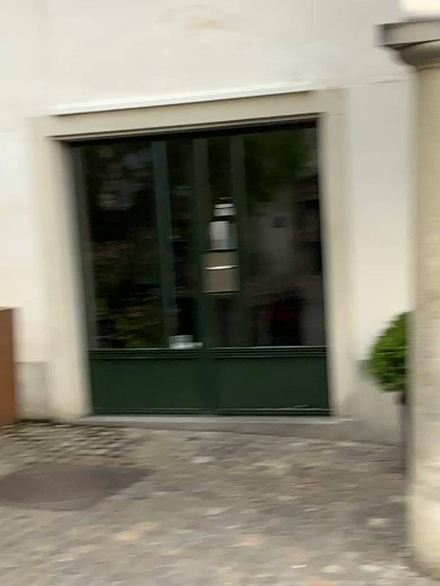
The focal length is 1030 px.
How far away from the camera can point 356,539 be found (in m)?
4.58

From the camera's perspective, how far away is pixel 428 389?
408 centimetres

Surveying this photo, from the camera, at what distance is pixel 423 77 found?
398 cm

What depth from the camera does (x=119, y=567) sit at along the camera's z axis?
429 centimetres

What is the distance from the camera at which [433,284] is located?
159 inches

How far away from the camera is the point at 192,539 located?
4.64 m

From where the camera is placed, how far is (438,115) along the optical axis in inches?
156

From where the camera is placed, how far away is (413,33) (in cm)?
393
